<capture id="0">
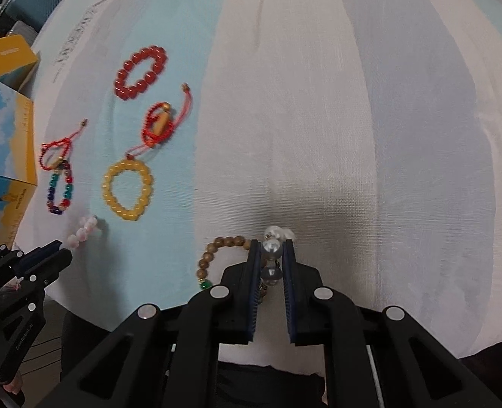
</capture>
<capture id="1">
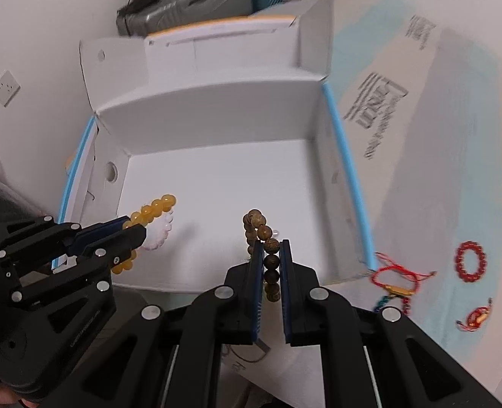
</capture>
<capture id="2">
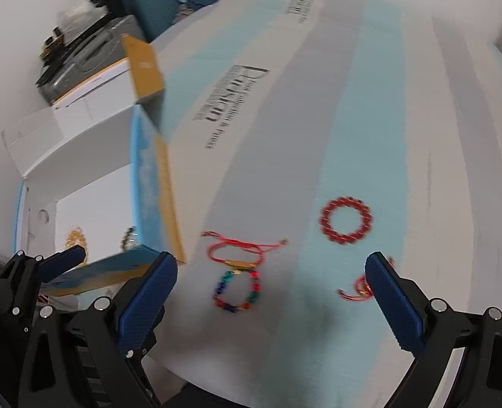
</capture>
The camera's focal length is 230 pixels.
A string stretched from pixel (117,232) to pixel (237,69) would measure 45 centimetres.
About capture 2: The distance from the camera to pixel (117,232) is 36 centimetres.
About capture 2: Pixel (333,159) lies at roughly 36 centimetres from the camera.
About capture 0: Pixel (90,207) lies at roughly 22 centimetres from the camera.
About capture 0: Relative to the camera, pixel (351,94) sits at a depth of 17 centimetres.
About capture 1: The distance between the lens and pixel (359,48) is 47 centimetres.
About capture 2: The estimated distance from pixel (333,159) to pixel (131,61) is 37 centimetres.
